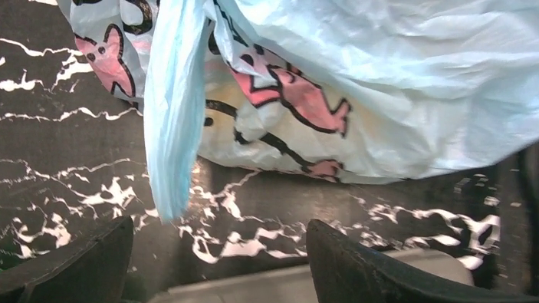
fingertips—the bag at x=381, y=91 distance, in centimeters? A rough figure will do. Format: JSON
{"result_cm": 9}
